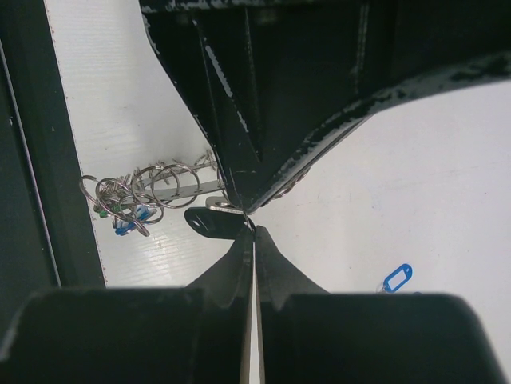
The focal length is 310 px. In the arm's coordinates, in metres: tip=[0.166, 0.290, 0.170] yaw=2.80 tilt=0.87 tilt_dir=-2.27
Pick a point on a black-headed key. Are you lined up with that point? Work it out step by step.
Black-headed key: at (209, 223)
Where the gripper would land if it went straight down: (192, 201)
Offset right in the picture ≈ -0.015 m (measured in the arm's xy plane; from this camera angle, the point appears right of the landing spot)
Offset up in the picture ≈ 0.001 m
Picture right, in the arm's axes = (cos(yaw), sin(yaw)) = (cos(2.80), sin(2.80)) = (-0.942, 0.335)
Picture up, in the arm's axes = (-sin(yaw), cos(yaw)) = (-0.335, -0.942)
Move = offset right * picture right + offset up * picture up = -0.015 * (-0.942, 0.335) + 0.001 * (-0.335, -0.942) = (0.014, -0.006) m
Target = tip + move = (0.166, 0.290) + (0.014, -0.006) = (0.180, 0.284) m
Distance to move = sqrt(0.014^2 + (-0.006)^2) = 0.015 m
Lined up (within 0.02 m)? 0.015 < 0.02, so yes
